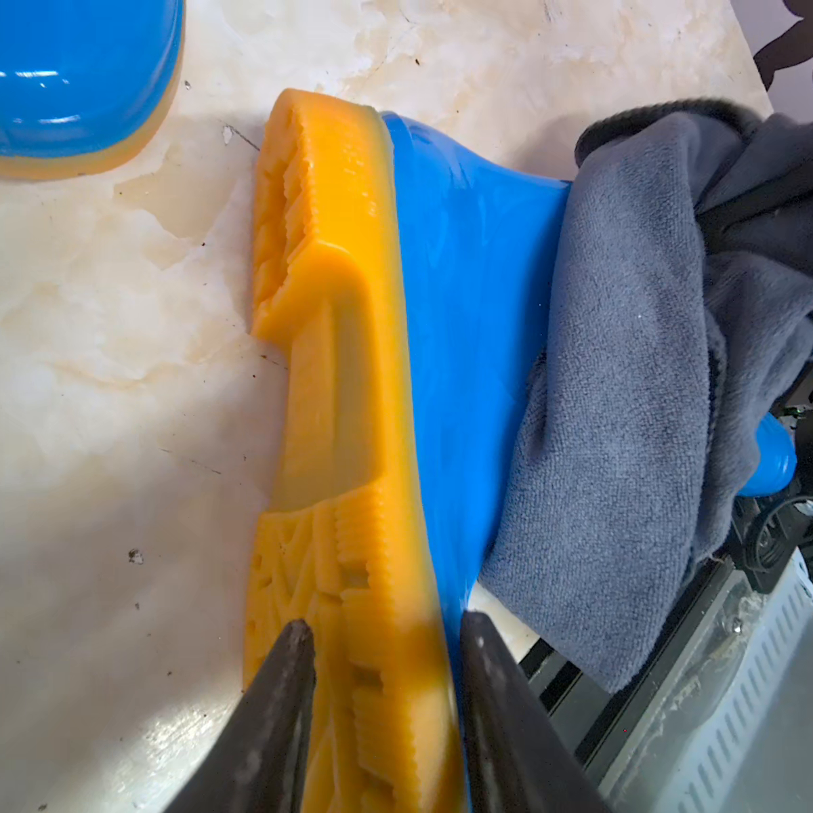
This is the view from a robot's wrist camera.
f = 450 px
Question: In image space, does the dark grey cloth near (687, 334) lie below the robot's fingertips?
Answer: No

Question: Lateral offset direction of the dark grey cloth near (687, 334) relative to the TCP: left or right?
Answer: Right

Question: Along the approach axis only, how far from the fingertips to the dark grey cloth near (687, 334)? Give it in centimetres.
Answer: 8.9cm

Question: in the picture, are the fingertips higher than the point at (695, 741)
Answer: Yes

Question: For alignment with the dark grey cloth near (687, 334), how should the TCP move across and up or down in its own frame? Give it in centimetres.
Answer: Right 10.9cm and up 3.2cm

